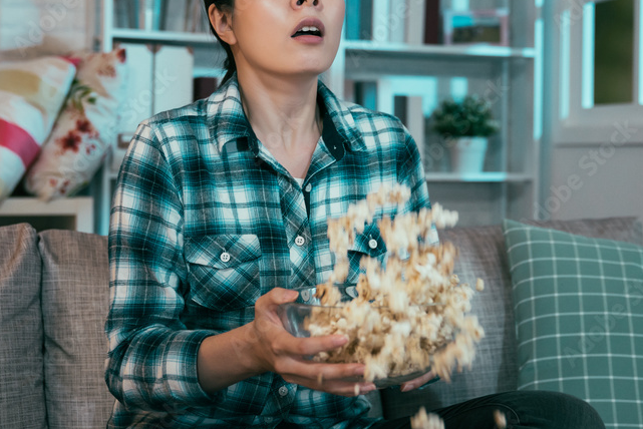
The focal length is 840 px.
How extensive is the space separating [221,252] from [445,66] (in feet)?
7.92

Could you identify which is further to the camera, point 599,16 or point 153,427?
point 599,16

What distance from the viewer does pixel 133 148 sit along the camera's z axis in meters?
1.27

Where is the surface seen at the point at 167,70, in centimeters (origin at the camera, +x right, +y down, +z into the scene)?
(-51, -48, 277)

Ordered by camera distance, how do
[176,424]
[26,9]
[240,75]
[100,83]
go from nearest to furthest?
[176,424], [240,75], [100,83], [26,9]

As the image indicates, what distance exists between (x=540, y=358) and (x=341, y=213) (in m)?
0.48

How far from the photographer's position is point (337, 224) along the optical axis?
3.18 feet

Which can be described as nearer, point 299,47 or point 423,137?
point 299,47

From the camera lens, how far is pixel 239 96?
1384mm

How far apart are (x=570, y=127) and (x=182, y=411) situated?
2328mm

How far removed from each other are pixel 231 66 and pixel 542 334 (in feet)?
2.48

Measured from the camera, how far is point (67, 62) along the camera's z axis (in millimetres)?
2450

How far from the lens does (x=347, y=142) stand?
4.66 feet

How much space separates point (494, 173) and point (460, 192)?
24cm

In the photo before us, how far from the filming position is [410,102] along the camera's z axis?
3.23 m

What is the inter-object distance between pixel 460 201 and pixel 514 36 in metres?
0.73

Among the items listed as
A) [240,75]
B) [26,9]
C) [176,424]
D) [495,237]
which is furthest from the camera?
[26,9]

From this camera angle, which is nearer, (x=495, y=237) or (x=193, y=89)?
(x=495, y=237)

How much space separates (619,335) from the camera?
1527 mm

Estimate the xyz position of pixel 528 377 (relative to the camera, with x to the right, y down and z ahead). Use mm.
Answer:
(374, 294, 1542)

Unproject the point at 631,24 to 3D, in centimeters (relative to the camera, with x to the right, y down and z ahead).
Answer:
(109, -66, 290)

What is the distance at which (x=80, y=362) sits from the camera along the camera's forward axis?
1.45m

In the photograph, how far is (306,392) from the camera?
1.27 meters
